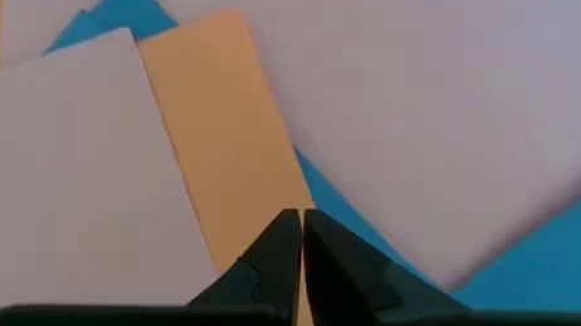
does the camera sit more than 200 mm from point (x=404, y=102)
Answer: Nope.
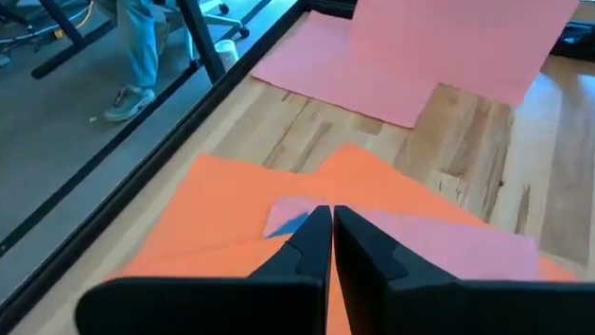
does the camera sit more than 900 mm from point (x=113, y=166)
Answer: Yep.
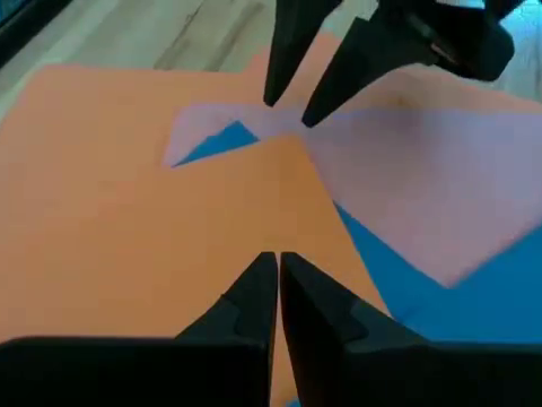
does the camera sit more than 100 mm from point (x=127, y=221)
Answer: Yep.
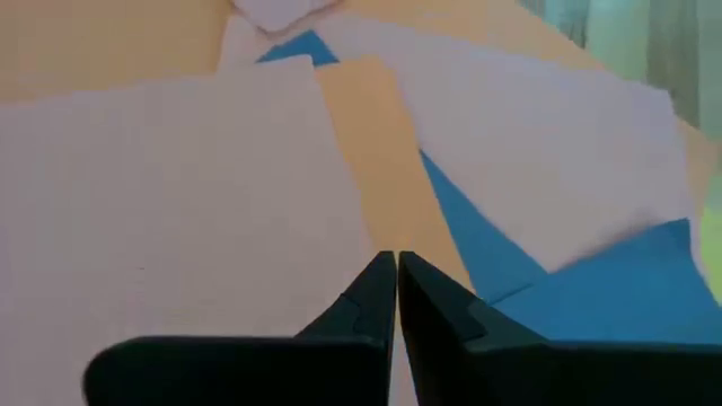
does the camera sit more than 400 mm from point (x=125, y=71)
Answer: Nope.
